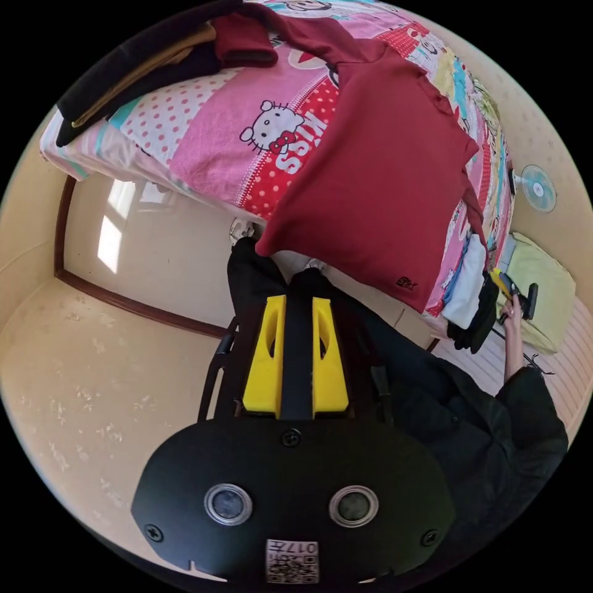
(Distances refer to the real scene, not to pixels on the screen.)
1. how far apart pixel (207, 227) and pixel (437, 210)
0.991m
2. Guess how far pixel (437, 210) is from the lens.
0.363m
3. Is pixel (189, 396) or is pixel (283, 202) the farther one from the camera?
Pixel (189, 396)
4. Work out whether pixel (156, 281) or pixel (155, 367) is the more distant one.
Pixel (156, 281)
5. Where along the depth axis is pixel (207, 227), counting from the camera?
0.792m
6. Depth to pixel (162, 204), please.
0.645m
